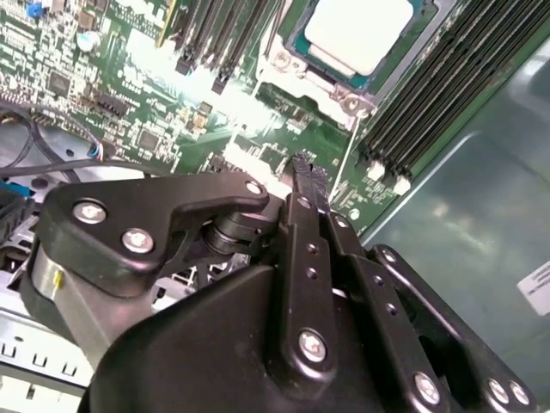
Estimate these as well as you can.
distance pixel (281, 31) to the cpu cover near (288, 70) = 20 millimetres
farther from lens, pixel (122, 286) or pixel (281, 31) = pixel (281, 31)
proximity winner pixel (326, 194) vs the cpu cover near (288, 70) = pixel (326, 194)
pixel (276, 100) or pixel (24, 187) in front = pixel (276, 100)
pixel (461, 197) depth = 186 millimetres
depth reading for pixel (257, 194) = 115 millimetres
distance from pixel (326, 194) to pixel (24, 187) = 221 millimetres
